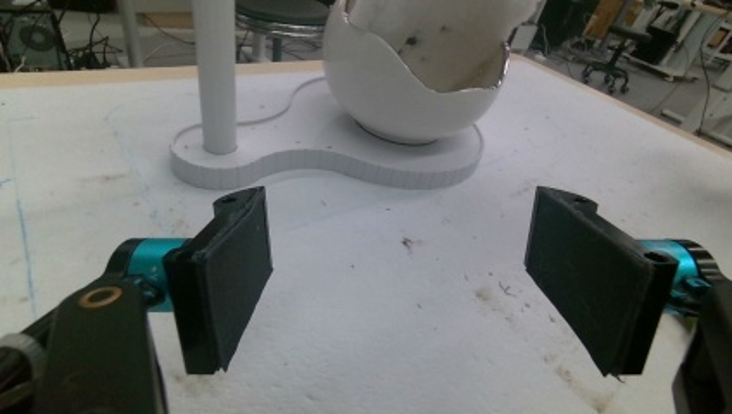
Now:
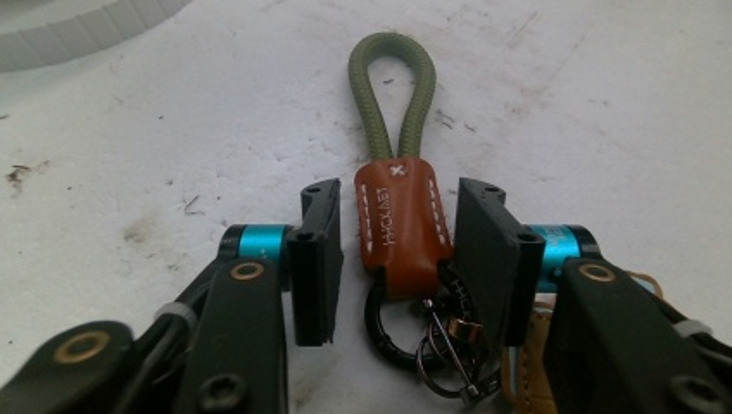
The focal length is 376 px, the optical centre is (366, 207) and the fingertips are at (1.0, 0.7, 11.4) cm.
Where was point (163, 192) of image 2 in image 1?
[489, 278]
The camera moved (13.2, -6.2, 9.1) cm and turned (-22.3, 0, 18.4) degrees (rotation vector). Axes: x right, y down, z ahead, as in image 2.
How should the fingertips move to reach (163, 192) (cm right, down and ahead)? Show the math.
Same point in image 1: (489, 278)
Lens distortion: small
With the camera's turn undone = (489, 278) rotated by (22.3, 0, -18.4) degrees = (484, 88)
Shift in x = 484 - 163 = 321 px
Pixels from centre = 484 - 366 = 118 px
Depth = (focal length * move right - pixels from centre * move ahead) / shift = (376 * 13.2 - 118 * 9.1) / 321 = (4963.2 - 1073.8) / 321 = 3889.4 / 321 = 12.1 cm
Right of the camera = (x - centre x) * depth / focal length = (163 - 366) * 12.1 / 376 = -6.5 cm
Down from the camera = (y - centre y) * depth / focal length = (192 - 207) * 12.1 / 376 = -0.5 cm
Offset = (right, down, depth) - fingertips = (-6.5, -0.5, 12.1) - (1.0, 0.7, 11.4) = (-7.5, -1.2, 0.7) cm
Between the fingers? no
